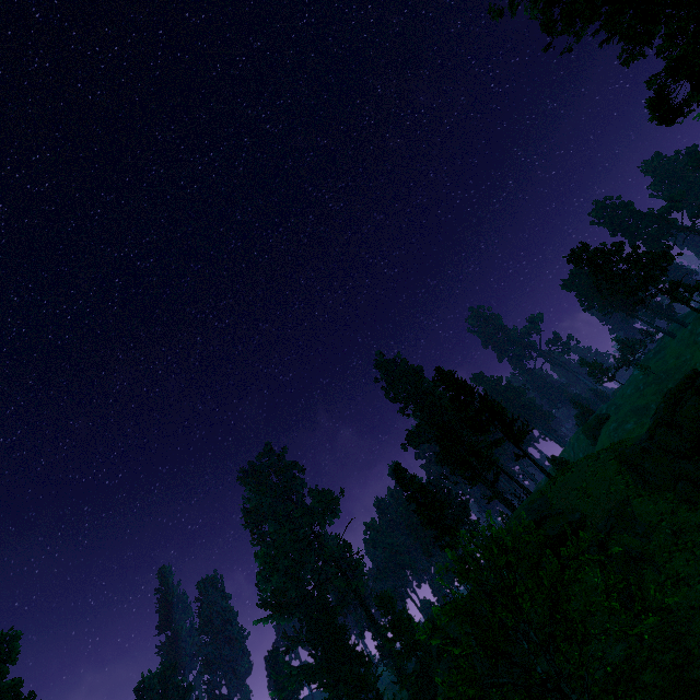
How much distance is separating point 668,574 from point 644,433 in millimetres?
10327

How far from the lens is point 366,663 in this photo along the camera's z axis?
58938 mm

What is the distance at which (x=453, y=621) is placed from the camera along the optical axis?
37.5 m

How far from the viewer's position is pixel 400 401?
64.9m

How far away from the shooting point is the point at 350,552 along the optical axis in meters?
67.6

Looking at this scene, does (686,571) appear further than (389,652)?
No

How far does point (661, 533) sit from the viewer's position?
21.1m

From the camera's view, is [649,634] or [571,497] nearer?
[649,634]

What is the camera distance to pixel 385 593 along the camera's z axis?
193 ft

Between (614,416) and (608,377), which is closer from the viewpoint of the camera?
(614,416)

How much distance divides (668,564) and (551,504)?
9.07m

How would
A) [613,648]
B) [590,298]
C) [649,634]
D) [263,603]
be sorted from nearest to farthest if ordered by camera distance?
[649,634]
[613,648]
[263,603]
[590,298]

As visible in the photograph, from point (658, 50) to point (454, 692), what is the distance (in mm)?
35889

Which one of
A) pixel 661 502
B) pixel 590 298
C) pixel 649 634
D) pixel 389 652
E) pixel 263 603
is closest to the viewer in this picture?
pixel 649 634

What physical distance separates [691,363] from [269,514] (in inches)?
3203

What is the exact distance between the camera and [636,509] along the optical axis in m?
23.0

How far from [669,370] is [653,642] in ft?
192

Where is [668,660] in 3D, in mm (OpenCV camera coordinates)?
(15159, 14743, 16641)

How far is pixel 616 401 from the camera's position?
2778 inches

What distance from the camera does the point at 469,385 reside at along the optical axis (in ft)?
129

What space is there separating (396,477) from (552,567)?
39271 mm

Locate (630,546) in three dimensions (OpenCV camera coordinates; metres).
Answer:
(17.67, 12.37, 22.05)

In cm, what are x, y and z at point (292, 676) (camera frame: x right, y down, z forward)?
(-1107, 6296, 6750)
